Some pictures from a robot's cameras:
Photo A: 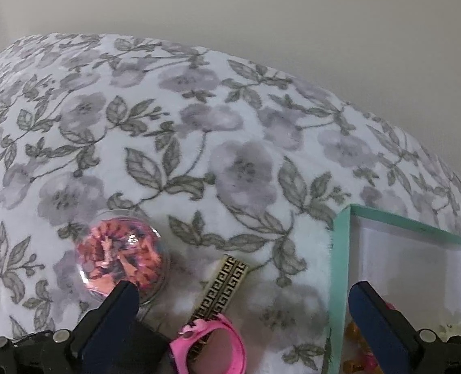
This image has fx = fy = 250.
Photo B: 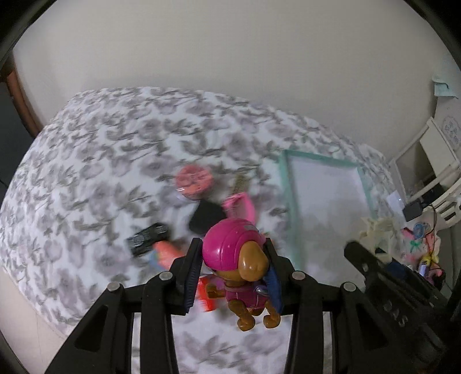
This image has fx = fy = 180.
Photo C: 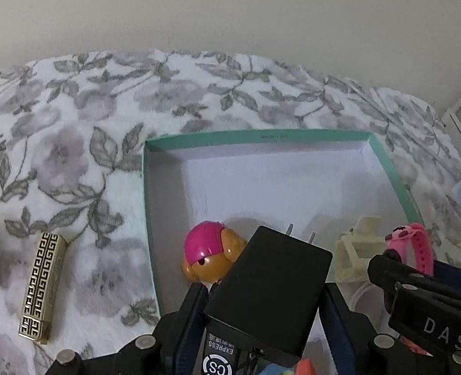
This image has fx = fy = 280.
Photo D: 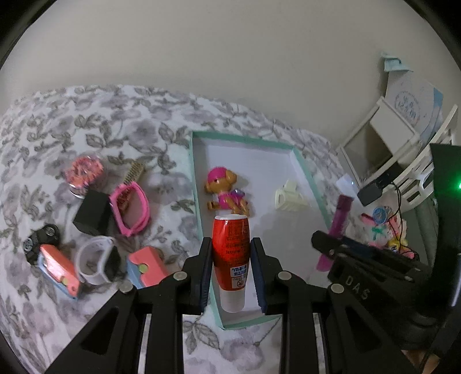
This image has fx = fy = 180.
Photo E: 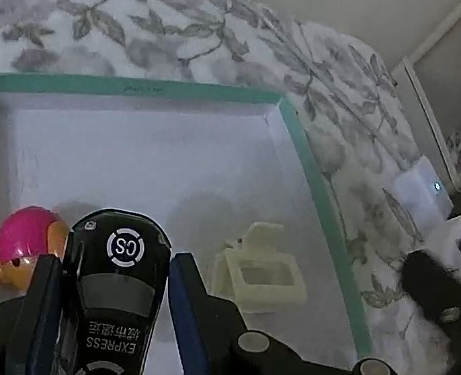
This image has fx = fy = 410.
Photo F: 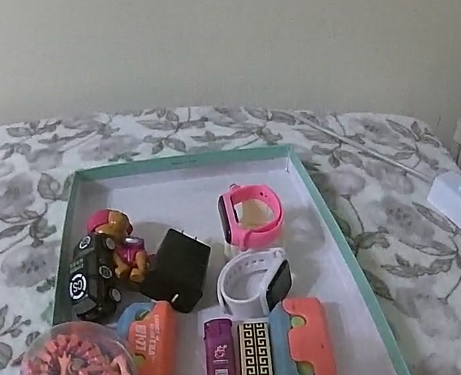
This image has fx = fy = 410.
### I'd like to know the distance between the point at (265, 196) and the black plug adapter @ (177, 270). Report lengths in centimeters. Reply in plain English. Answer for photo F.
~10 cm

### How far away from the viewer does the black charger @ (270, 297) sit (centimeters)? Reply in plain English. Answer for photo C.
10 cm.

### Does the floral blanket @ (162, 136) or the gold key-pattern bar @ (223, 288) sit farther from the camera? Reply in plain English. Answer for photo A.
Farther: the floral blanket

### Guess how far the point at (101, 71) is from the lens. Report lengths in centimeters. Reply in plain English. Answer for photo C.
The point at (101, 71) sits about 30 cm away.

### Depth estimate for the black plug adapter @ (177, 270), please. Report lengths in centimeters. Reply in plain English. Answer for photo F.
29 cm, roughly.

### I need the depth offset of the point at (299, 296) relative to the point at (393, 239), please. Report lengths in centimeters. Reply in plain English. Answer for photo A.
That's about -3 cm.

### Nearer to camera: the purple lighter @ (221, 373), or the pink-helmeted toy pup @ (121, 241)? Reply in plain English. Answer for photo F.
I'd say the purple lighter.

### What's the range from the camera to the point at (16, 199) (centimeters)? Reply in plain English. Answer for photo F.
It's roughly 42 cm from the lens.

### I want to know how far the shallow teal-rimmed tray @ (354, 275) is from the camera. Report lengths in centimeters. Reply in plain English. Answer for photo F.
That's 30 cm.

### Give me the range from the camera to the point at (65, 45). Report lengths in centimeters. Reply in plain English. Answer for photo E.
26 cm.

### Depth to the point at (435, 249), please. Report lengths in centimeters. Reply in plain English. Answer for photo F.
Roughly 36 cm from the viewpoint.

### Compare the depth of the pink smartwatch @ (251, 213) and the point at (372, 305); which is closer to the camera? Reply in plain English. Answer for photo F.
The point at (372, 305) is the nearer one.

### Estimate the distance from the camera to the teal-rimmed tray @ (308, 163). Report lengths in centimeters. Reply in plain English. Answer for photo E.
Somewhere near 29 cm.

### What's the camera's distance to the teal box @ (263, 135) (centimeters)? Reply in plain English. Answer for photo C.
Close to 24 cm.

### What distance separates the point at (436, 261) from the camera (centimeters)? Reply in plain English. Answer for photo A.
It's roughly 20 cm from the lens.

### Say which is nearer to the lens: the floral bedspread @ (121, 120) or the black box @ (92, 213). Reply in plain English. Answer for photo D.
The black box, by the look of it.

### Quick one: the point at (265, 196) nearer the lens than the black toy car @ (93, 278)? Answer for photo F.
No

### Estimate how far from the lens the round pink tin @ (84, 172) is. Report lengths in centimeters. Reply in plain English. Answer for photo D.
It's roughly 18 cm from the lens.

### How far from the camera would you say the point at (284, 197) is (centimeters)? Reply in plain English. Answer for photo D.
It's about 27 cm away.

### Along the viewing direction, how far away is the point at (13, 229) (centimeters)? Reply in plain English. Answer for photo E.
About 16 cm.

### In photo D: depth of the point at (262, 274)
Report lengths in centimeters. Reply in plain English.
I'd say 8 cm.

